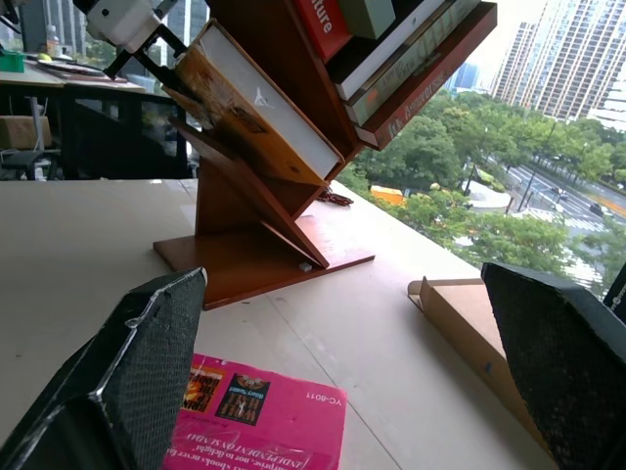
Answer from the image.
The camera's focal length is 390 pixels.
Which one is less deep in the scene, the spot at pixel 600,386 or the spot at pixel 240,102?
spot at pixel 600,386

Which one is less deep in the scene, the spot at pixel 374,389 or the spot at pixel 174,351?
spot at pixel 174,351

Which one is less deep in the scene, the spot at pixel 331,251 or the spot at pixel 184,77?
spot at pixel 184,77

please estimate depth for the spot at pixel 286,28
In cm, please. Leave out the unit.
35.5

